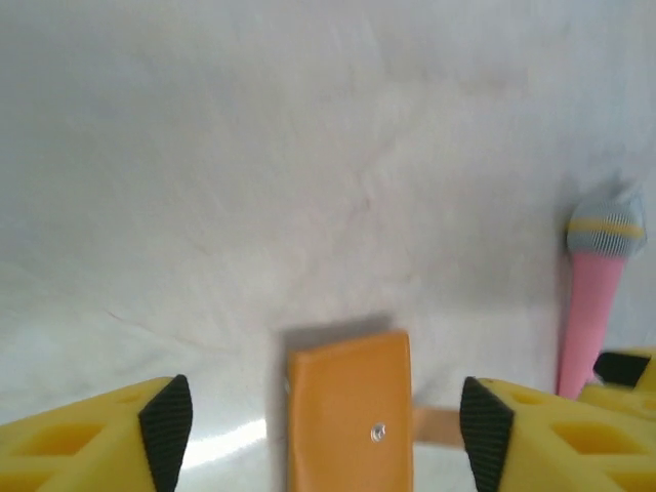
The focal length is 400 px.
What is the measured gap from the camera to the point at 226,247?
0.183m

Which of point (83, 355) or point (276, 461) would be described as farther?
point (276, 461)

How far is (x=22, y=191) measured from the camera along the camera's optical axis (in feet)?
0.466

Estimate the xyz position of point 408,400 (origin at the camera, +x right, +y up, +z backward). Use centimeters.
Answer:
(4.9, -8.6, -22.6)

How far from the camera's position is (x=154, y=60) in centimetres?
16.6

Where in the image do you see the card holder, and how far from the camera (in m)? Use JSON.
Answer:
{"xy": [349, 411], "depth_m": 0.203}

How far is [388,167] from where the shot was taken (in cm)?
23.7

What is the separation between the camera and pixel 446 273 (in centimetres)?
26.5

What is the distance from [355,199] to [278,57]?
0.269ft

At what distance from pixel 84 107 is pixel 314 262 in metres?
0.120

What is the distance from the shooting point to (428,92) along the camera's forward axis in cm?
25.7

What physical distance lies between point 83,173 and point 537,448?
0.541 feet

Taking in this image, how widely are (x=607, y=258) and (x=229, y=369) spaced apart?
0.302 meters

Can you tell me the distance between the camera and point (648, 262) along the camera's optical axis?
1.487 ft

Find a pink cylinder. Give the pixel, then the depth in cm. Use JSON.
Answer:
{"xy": [595, 319], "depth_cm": 32.3}

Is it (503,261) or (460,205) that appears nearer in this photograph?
(460,205)

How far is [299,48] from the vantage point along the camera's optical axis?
20.5 cm

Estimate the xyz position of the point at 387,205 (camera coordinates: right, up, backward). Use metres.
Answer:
(0.039, 0.025, -0.237)

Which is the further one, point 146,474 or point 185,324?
point 185,324
